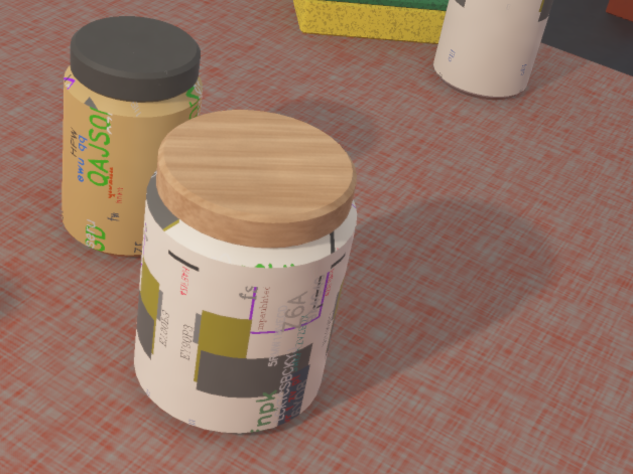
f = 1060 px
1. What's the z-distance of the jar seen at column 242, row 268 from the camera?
Looks like 386mm.
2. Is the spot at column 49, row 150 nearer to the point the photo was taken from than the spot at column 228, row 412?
no
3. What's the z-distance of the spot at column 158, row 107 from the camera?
It's 477mm away.
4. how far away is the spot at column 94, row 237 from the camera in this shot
The spot at column 94, row 237 sits about 515mm away.
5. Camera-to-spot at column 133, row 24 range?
Its depth is about 501mm.
